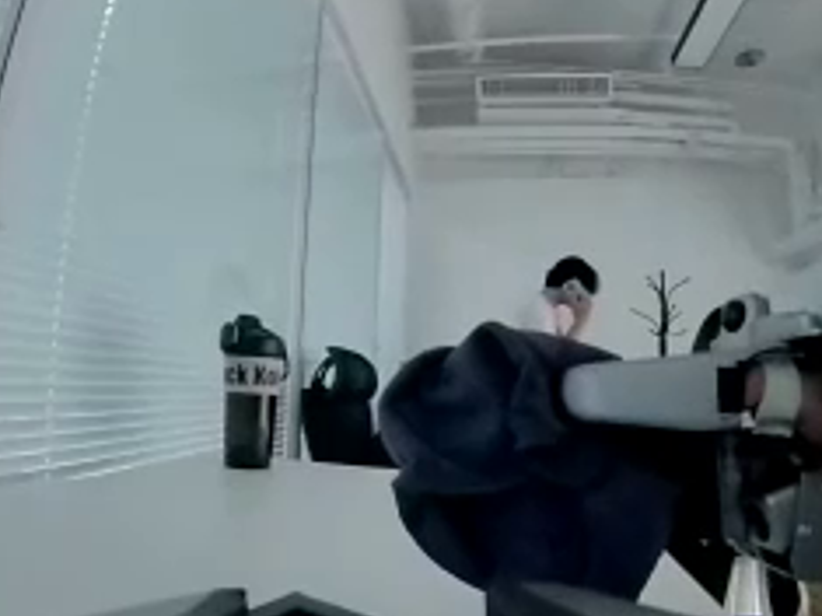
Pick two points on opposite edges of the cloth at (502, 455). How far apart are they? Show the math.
True size ~ 12.5 cm
Edge pixels: (390, 448), (662, 467)
Size in the image = sqrt((662 - 390)**2 + (467 - 448)**2) = 273 px
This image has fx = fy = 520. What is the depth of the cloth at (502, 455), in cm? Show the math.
Depth = focal length * true size / size in the image = 520 * 12.5 / 273 = 23.8 cm
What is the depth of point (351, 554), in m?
0.383
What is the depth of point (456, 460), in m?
0.228
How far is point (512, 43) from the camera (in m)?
3.131
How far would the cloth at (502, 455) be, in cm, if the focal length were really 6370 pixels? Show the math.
Depth = focal length * true size / size in the image = 6370 * 12.5 / 273 = 291.7 cm
